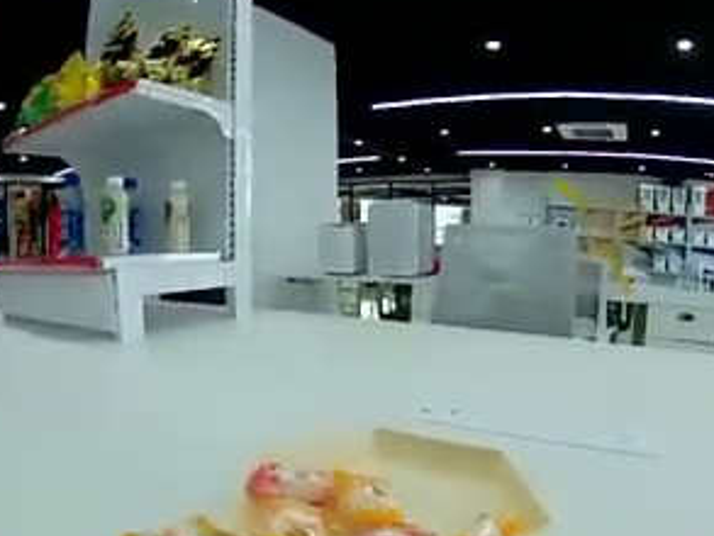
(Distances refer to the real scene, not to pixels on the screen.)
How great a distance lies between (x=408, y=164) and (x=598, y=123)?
2.42m

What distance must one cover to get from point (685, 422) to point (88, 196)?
1.27m

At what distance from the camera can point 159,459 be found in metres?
0.41

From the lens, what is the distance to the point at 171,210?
45.86 inches

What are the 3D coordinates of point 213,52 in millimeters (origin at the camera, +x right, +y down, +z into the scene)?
(-341, -557, 1189)

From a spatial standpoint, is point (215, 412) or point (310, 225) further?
point (310, 225)

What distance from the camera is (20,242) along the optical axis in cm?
126.9

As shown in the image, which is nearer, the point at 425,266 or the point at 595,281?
the point at 595,281

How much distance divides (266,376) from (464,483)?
0.41 m

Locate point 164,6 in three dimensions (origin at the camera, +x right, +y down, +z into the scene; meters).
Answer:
(-0.519, -0.782, 1.285)

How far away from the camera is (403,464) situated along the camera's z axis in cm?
39.5

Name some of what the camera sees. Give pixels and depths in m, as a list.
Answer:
- shallow beige bowl (481, 461): 0.370 m

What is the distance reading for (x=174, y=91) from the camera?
1.02m

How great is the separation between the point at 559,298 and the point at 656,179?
5397 millimetres

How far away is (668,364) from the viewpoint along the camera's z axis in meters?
0.82

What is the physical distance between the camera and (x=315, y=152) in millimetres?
3614

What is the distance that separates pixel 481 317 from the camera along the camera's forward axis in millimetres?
1540

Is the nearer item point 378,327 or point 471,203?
point 378,327
